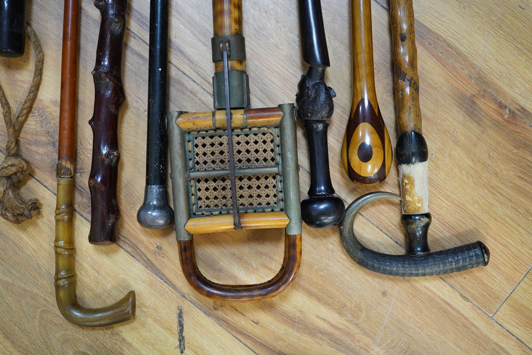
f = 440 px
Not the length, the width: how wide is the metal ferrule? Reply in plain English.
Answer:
The real-world width of the metal ferrule is close to 3.7 cm.
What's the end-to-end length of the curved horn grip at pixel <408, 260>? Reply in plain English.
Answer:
The span of the curved horn grip at pixel <408, 260> along its longest direction is 16.4 cm.
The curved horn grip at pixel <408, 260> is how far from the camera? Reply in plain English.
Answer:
Relative to the camera, the curved horn grip at pixel <408, 260> sits at a depth of 48.5 cm.
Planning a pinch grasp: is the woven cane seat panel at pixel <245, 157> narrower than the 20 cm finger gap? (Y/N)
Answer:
Y
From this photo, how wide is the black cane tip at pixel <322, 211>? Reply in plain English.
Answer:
The span of the black cane tip at pixel <322, 211> from edge to edge is 4.7 cm.
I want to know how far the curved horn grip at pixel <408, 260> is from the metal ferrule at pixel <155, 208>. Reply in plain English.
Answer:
A string stretched from the curved horn grip at pixel <408, 260> to the metal ferrule at pixel <155, 208> would measure 28.4 cm.
